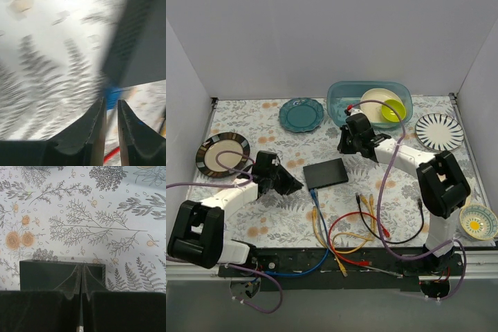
What is the distance between the camera and the blurred blue plug at (115, 93), in millimeters? No need to be exact. Number only.
215
What is the distance between the camera and the spot at (13, 41), in millimeters? No need to be exact. Number only.
129
What is the distance between the camera and the spot at (121, 0), in millimeters? No need to be exact. Number only.
152
What is the distance between the camera and the spot at (7, 41), in millimeters? No need to be exact. Number only.
126
What is the distance between the camera and the spot at (68, 67), in millimeters? No need to be exact. Number only.
163
What is the distance between the camera and the spot at (57, 93), in millimeters? No need to be exact. Number only.
174
The spot at (41, 88) is how far from the camera, in millimeters? No need to be exact. Number only.
162
What's the distance to the spot at (94, 97) from the camera position, in millimeters? No need to be exact. Number only.
203
